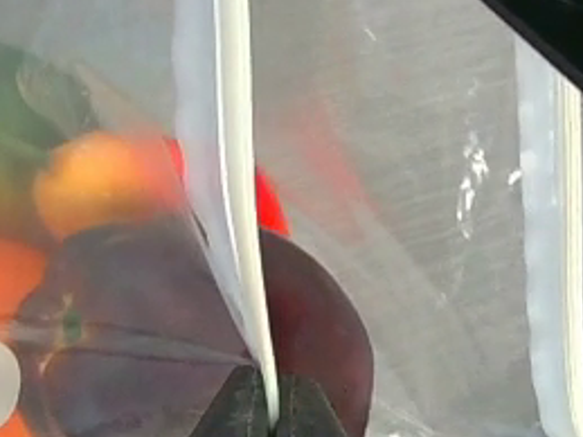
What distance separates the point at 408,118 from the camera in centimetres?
45.5

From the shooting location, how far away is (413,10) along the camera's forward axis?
1.474ft

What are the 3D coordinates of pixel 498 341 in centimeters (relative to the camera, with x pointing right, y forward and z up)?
(11.8, 50.2, -7.0)

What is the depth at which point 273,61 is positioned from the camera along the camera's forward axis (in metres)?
0.410

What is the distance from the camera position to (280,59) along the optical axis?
1.349 feet

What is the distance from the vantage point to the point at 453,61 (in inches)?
18.36

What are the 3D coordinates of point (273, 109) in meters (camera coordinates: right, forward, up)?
(-0.008, 0.412, 0.050)

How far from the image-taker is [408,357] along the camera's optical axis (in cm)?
46.9

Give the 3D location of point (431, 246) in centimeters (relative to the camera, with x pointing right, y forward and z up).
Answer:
(7.4, 47.0, -1.5)

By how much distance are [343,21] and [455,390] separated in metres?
0.210

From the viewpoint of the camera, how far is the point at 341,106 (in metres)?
0.432

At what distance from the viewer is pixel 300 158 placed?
0.423 metres

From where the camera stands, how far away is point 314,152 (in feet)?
1.398
